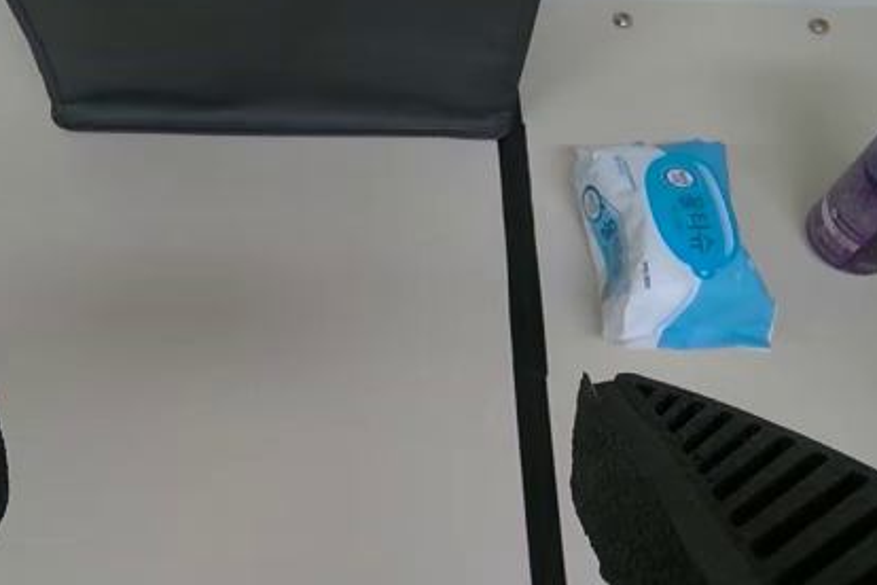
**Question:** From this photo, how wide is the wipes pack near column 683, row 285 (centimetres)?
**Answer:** About 7.7cm, judging by the image.

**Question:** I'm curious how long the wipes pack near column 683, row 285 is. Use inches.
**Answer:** Probably 4.7in.

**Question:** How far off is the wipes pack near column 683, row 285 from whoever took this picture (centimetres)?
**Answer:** Looks like 43.7cm.

